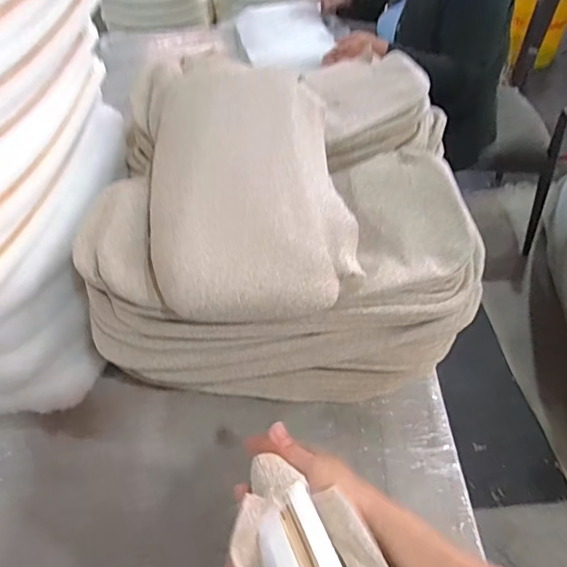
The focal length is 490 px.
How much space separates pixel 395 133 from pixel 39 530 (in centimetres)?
71.6

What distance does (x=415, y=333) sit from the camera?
58.4 centimetres

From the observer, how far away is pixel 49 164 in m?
0.647

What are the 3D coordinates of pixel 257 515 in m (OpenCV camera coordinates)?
(-0.020, 0.184, 0.387)

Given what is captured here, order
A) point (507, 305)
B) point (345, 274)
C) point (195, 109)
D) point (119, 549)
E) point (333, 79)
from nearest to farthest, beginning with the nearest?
point (345, 274) < point (119, 549) < point (195, 109) < point (333, 79) < point (507, 305)

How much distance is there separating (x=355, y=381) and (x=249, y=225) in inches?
10.61

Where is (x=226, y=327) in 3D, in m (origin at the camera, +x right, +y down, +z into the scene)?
(-0.065, 0.050, 0.556)

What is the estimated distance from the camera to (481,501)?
4.223 ft

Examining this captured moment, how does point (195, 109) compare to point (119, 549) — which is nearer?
point (119, 549)

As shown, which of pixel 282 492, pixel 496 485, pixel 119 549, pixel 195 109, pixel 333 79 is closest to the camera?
pixel 282 492

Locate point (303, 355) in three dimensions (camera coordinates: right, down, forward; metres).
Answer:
(0.023, 0.086, 0.580)

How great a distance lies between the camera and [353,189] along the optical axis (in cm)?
68.1

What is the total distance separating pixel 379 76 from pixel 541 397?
3.822 ft

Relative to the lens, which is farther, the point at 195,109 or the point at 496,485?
the point at 496,485

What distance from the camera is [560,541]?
1.222m

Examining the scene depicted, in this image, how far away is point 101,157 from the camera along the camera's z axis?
29.88 inches

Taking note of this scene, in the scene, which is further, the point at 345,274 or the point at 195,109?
the point at 195,109

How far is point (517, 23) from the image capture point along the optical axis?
7.768ft

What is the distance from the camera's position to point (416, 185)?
63.6cm

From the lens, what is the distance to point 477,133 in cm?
149.8

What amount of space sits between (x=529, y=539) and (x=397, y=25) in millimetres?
1434

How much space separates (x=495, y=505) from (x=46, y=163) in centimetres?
131.4

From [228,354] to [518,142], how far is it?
1684mm
